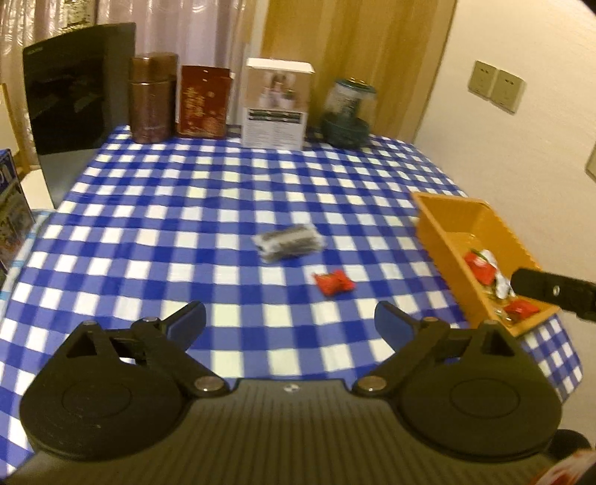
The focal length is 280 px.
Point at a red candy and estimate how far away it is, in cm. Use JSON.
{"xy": [334, 284], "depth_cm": 32.0}
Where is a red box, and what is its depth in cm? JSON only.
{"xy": [205, 103], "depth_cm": 52.8}
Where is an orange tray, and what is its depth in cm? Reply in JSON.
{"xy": [432, 220], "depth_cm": 36.6}
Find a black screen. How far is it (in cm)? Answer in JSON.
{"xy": [78, 86], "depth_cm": 53.5}
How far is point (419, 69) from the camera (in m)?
0.633
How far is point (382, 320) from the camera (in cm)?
12.7
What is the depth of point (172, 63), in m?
0.466
